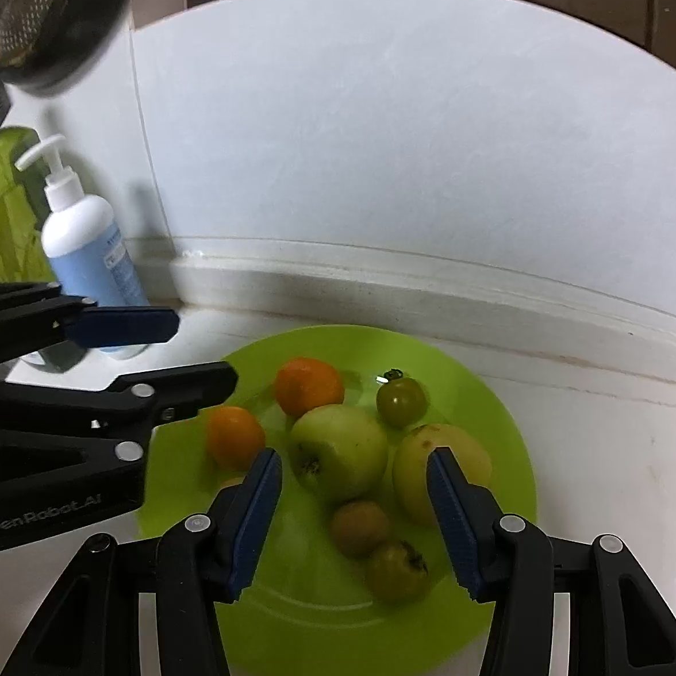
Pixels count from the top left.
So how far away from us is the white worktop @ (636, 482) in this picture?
18.2 cm.
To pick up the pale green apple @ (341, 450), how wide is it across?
4.7 cm.
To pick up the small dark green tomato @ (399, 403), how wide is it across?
3.2 cm.
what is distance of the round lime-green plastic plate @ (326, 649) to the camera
12.1 cm.
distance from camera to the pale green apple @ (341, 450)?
15.6 cm.
